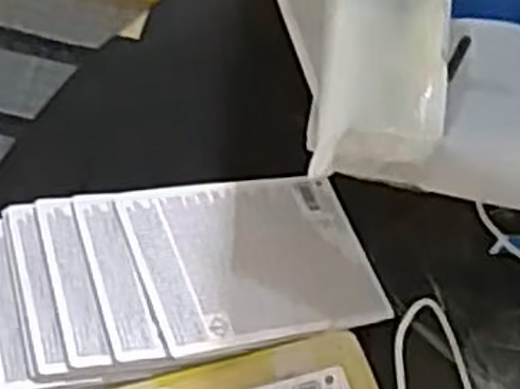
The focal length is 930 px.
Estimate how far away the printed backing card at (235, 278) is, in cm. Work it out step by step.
Edges: (142, 280), (356, 237)
Real size ≈ 14.2 cm
Size in pixels = √((356 − 142)² + (280 − 237)²) = 218 px
Depth = focal length × real size ÷ size in pixels = 930 × 14.2 ÷ 218 = 60.6 cm
